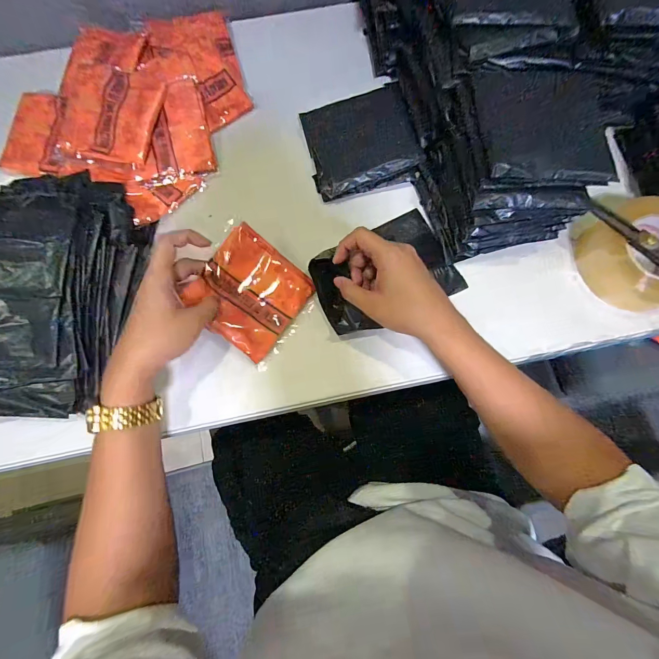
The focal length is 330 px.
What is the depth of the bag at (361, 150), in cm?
45.2
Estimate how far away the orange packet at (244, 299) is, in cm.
39.5
